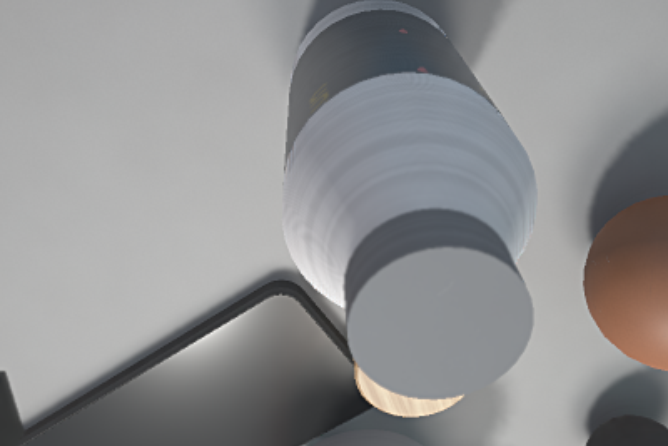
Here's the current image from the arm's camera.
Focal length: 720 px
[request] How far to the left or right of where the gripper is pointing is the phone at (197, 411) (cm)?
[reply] 6.1 left
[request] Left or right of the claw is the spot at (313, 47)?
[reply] left
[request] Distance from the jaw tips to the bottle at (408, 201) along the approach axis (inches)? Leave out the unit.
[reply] 1.7
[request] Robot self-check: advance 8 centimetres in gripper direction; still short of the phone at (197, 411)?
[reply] Yep.
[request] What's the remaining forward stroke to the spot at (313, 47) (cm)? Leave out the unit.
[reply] 12.9
